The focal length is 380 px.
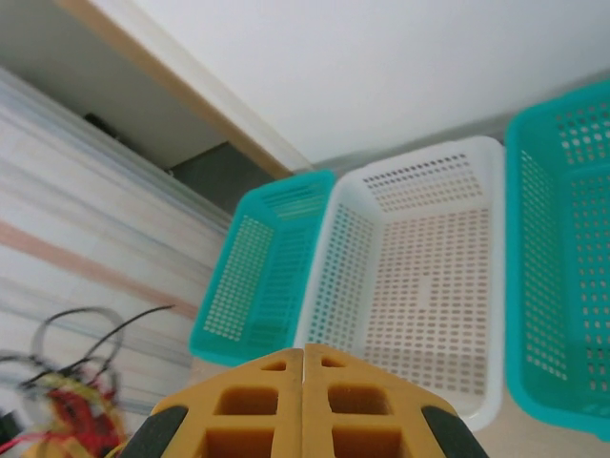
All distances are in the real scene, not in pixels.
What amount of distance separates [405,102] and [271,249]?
407mm

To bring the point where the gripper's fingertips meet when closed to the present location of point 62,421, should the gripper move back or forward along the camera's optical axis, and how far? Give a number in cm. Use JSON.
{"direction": "forward", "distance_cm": 20.7}

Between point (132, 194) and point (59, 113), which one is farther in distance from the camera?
point (132, 194)

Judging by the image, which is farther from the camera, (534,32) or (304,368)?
(534,32)

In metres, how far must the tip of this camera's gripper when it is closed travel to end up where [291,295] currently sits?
0.634

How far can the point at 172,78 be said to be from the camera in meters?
0.696

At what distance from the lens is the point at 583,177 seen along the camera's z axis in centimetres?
46.9

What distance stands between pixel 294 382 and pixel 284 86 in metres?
0.639

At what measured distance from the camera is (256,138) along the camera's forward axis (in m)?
0.802

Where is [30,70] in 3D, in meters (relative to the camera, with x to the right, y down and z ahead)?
(-2.137, -1.226, 2.917)

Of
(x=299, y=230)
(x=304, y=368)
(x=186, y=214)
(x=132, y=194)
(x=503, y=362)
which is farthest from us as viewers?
(x=186, y=214)

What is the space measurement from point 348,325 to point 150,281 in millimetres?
513

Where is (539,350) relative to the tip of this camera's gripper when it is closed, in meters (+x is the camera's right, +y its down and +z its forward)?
(0.228, 0.086, 0.266)

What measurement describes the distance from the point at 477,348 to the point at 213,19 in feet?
1.933

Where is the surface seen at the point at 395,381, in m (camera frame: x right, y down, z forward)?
(0.018, 0.030, 0.072)

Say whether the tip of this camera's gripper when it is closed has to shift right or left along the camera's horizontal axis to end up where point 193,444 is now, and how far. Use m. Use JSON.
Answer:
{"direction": "left", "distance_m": 0.017}

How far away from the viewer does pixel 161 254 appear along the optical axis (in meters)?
0.890

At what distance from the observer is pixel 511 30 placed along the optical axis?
464 mm

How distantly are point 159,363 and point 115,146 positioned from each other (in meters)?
0.492

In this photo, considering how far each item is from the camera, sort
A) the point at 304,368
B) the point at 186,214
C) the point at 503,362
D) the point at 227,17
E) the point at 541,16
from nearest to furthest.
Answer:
the point at 304,368 < the point at 503,362 < the point at 541,16 < the point at 227,17 < the point at 186,214

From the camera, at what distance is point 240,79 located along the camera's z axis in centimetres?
66.4

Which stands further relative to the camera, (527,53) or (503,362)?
(527,53)

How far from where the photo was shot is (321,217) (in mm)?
613

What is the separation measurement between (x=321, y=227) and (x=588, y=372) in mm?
370

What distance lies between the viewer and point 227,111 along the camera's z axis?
2.447 ft

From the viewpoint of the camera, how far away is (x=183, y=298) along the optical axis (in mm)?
913

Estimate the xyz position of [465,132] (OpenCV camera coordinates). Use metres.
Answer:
(0.277, -0.161, 0.636)
